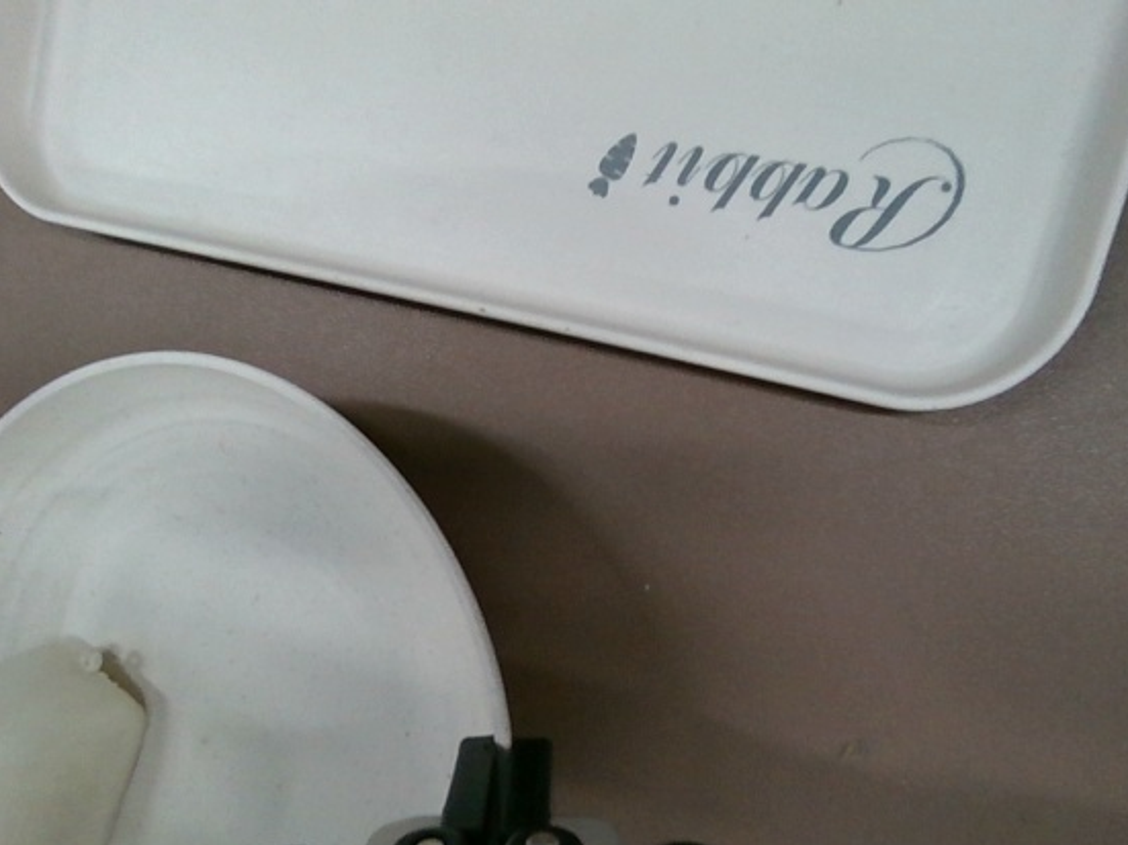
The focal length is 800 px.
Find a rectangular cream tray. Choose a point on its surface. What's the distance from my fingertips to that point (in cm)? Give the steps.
Where the fingertips would meet: at (505, 782), depth ≈ 16.4 cm
Rectangular cream tray: at (512, 123), depth ≈ 20.4 cm
Forward = object depth - fingertip depth = 20.4 - 16.4 = 4.0 cm
Right of the fingertips ≈ -0.1 cm
Down from the fingertips ≈ -15.6 cm
Total distance = sqrt(forward^2 + right^2 + down^2) = sqrt(4.0^2 + (-0.1)^2 + (-15.6)^2) = 16.1 cm
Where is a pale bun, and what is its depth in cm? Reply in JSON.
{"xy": [21, 788], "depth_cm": 18.1}
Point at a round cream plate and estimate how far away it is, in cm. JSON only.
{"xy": [248, 553], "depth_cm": 20.9}
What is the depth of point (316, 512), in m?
0.201
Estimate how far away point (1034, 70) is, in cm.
17.5
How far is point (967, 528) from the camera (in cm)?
18.7
